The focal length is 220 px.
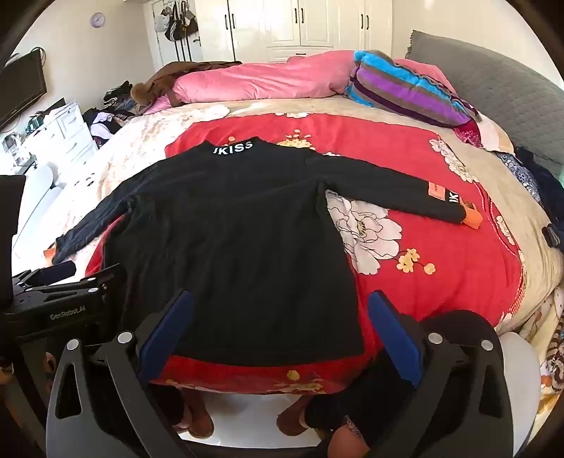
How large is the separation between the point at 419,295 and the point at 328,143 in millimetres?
413

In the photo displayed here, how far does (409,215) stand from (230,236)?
30.1cm

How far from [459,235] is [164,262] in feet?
1.601

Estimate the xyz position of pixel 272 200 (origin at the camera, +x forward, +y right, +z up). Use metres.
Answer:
(0.359, -0.012, 0.053)

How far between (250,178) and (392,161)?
1.097 feet

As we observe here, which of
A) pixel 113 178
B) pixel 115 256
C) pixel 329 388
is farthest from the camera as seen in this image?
pixel 113 178

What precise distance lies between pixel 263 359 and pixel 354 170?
375mm

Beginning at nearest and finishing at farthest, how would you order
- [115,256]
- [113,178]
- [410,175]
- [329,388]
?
[329,388]
[115,256]
[410,175]
[113,178]

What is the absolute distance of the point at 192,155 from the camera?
47.0 centimetres

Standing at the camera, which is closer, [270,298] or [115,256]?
[270,298]

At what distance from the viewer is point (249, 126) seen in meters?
0.584

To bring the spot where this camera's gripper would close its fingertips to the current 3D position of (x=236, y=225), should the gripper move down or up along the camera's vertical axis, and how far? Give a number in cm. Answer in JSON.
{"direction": "up", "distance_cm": 4.6}

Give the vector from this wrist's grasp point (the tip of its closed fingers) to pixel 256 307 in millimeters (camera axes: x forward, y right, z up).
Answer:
(113, -28, -52)

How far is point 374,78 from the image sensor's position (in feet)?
2.049

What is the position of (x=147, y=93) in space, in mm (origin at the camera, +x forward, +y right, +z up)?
(847, -729, 764)

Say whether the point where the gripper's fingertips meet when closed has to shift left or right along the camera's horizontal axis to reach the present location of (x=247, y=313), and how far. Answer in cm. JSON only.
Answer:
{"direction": "left", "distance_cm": 3.8}

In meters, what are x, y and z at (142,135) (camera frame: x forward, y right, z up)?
(0.702, -0.571, 0.403)

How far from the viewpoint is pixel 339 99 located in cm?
82.9

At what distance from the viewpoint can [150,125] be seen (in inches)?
30.28

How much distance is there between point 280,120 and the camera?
605 mm

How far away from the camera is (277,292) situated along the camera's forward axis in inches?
9.88

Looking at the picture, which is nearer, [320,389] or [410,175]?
[320,389]

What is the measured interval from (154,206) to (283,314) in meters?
0.309

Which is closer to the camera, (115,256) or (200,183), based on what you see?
(115,256)

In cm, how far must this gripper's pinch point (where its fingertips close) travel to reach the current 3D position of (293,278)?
13.4

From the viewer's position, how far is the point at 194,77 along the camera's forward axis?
860 millimetres

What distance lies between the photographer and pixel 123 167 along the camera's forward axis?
536mm
